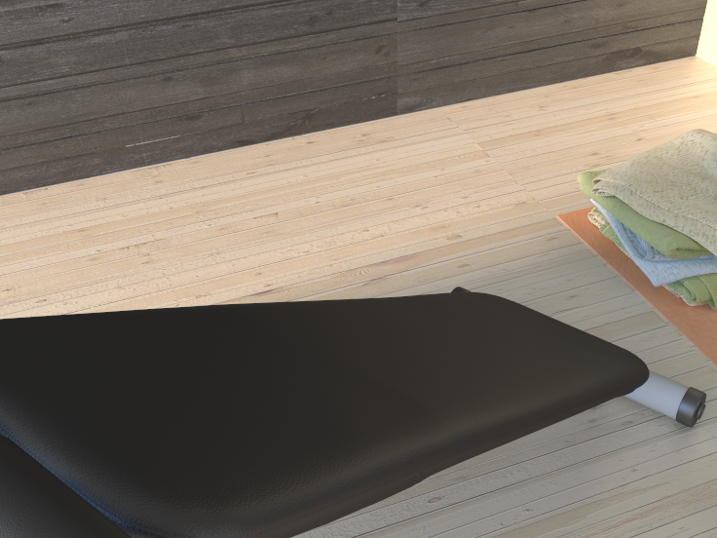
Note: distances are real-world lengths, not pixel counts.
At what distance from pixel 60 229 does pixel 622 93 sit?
1634 mm

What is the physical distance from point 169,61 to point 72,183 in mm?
405

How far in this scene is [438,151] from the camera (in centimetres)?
230

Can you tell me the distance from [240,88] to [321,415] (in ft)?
5.31

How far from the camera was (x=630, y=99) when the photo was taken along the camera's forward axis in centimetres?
252

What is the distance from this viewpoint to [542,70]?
8.44 feet

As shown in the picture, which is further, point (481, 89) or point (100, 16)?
point (481, 89)

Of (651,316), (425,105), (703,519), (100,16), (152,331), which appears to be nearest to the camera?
(152,331)

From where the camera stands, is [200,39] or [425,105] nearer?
[200,39]

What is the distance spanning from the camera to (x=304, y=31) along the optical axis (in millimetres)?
2223

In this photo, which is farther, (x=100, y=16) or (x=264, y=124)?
(x=264, y=124)

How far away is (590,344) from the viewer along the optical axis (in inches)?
56.7

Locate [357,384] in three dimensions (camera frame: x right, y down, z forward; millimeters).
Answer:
(-2, 116, 879)

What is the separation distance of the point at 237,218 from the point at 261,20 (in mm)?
521

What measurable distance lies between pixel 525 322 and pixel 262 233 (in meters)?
0.77

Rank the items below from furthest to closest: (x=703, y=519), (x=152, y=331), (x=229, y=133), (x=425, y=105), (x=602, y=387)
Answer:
1. (x=425, y=105)
2. (x=229, y=133)
3. (x=703, y=519)
4. (x=602, y=387)
5. (x=152, y=331)

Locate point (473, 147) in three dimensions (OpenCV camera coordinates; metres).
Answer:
(0.31, -0.33, 2.31)

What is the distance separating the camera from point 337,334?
103 centimetres

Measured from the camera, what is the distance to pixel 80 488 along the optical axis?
0.56 metres

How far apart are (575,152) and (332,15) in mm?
732

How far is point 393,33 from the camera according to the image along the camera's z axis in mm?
2324

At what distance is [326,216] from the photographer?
206 cm

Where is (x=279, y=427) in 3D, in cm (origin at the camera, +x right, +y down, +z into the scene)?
(-7, 13, 72)
